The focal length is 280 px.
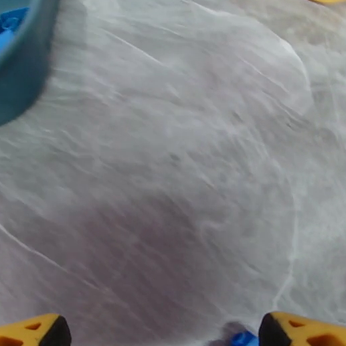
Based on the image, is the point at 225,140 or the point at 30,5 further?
the point at 225,140

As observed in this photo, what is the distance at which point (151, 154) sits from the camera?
0.166 metres

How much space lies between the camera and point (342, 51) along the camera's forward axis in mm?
209

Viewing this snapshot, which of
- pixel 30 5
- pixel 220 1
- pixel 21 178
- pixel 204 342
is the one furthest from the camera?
pixel 220 1

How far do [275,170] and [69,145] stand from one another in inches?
5.06

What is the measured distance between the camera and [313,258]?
0.154m

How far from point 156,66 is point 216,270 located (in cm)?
13.8

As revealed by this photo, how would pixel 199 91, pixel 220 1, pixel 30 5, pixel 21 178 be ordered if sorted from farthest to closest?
pixel 220 1
pixel 199 91
pixel 21 178
pixel 30 5

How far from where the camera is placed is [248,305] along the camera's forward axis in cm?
14.4

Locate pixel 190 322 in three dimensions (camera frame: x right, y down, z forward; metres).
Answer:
(0.010, 0.082, 0.139)

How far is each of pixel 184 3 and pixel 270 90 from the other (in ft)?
0.348

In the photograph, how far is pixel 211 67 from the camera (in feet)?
0.614

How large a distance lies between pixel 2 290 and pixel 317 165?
0.219 metres

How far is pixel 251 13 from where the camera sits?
210 millimetres

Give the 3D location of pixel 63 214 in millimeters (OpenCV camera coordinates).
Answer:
(-63, 23, 152)

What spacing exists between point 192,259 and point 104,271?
0.162 feet

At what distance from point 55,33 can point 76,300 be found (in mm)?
197

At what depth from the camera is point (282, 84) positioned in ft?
0.617

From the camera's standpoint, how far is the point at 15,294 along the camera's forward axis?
136 mm

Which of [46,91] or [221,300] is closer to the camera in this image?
[221,300]

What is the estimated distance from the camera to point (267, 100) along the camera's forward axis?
18.3 centimetres

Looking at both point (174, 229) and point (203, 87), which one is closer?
point (174, 229)

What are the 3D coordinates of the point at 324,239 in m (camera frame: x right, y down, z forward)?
(0.098, 0.041, 0.158)
